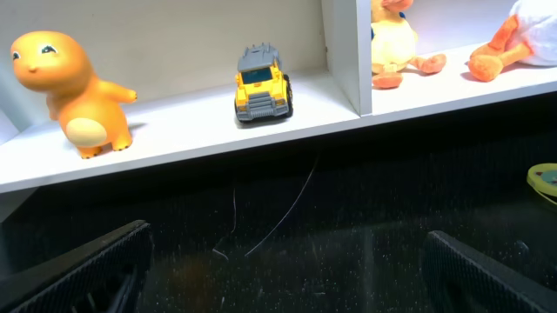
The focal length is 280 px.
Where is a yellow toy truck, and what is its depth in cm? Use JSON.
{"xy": [264, 91], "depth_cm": 29.6}
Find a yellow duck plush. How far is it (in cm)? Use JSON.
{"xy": [393, 35], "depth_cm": 33.3}
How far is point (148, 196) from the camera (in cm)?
41.1
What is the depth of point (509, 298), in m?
0.060
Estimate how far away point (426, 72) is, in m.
0.338
